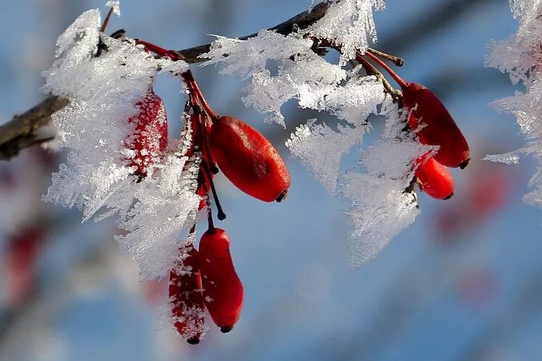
Query: What's the distance from my viewpoint to the elongated red berry located at (220, 279)? I need it in inches. Just the number.
Result: 4.0
Query: What's the distance from my viewpoint to the surface at (414, 172)? I need it in inches. Just the number.
Result: 4.1
Query: What's the distance from my viewpoint to the cluster of red berry located at (213, 154)? I need it in inches. Just the number.
Result: 4.0
Query: What's the distance from my viewpoint to the surface at (92, 67)? I need it in inches. Just the number.
Result: 4.0
Query: What's the distance from my viewpoint to the surface at (99, 196)? I need it in inches. Just the number.
Result: 4.0
